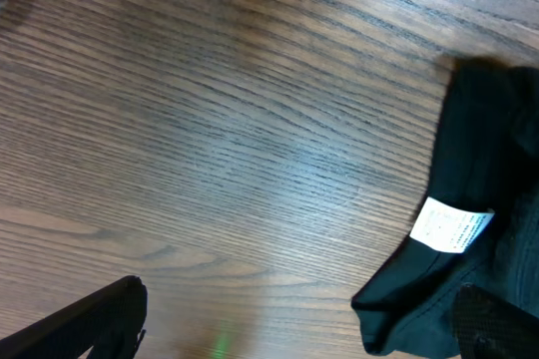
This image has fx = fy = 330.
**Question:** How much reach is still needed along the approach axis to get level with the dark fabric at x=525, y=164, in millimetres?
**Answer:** 61

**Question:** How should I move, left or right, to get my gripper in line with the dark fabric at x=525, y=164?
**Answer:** right

